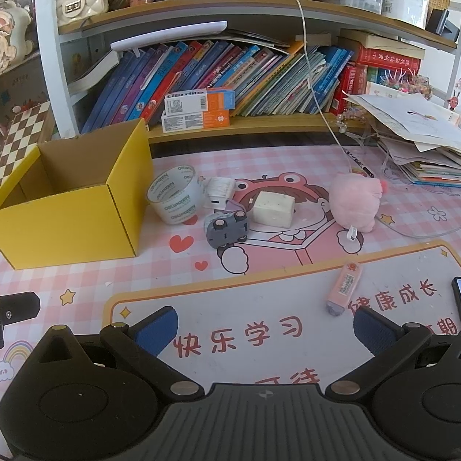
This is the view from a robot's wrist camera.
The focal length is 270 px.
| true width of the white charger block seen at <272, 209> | 2.2 inches |
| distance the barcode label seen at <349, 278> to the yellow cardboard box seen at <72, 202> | 13.2 inches |
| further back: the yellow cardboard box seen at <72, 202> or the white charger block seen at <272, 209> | The white charger block |
